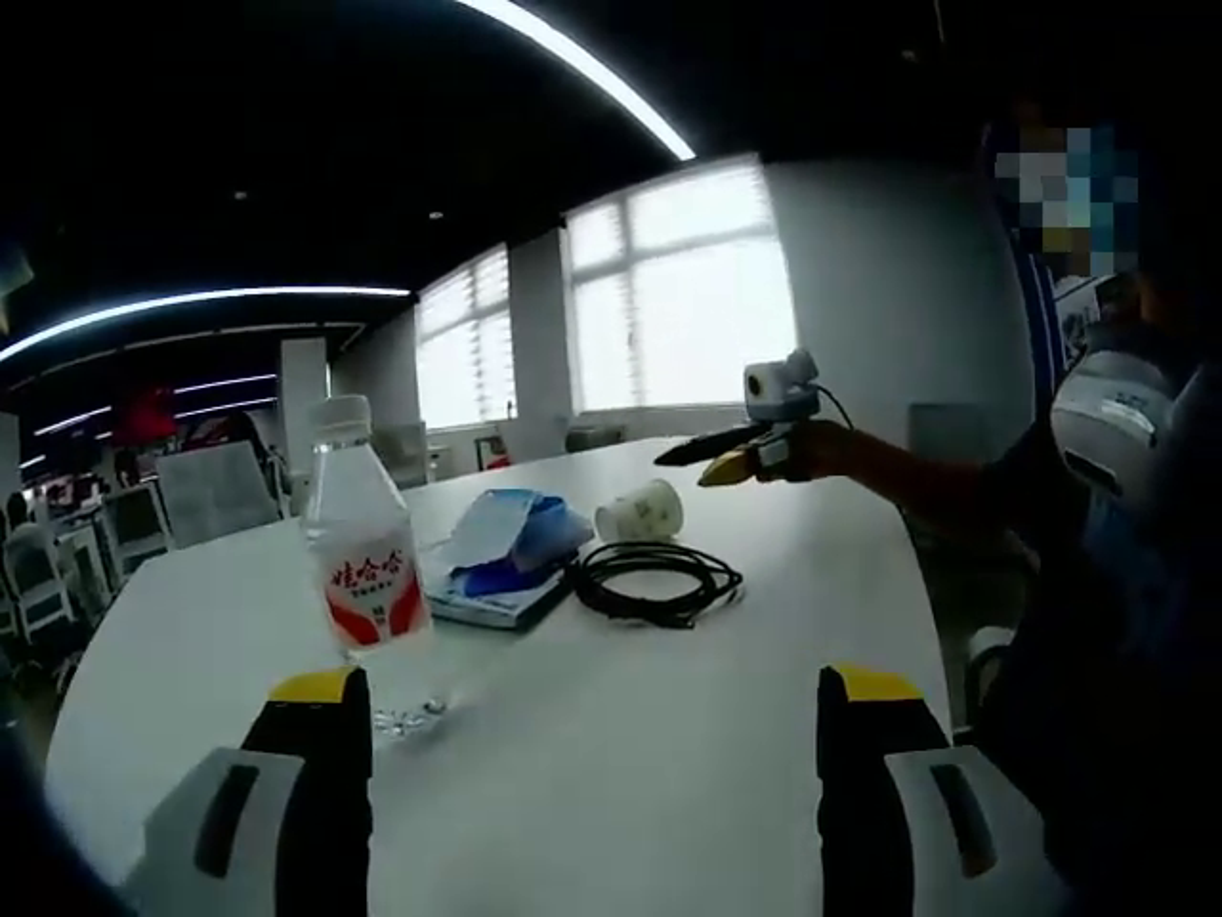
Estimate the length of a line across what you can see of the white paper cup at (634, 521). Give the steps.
Physical size ~ 9.6 cm
Endpoints: (602, 538), (678, 500)
Apparent size = sqrt((678 - 602)**2 + (538 - 500)**2) = 85 px
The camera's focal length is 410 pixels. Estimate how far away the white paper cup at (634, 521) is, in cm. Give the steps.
Distance = focal length * physical size / apparent size = 410 * 9.6 / 85 = 46.3 cm
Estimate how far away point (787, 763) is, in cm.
13.8
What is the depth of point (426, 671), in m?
0.176
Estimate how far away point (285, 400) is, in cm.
440.8
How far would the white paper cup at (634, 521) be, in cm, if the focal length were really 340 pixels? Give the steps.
Distance = focal length * physical size / apparent size = 340 * 9.6 / 85 = 38.4 cm
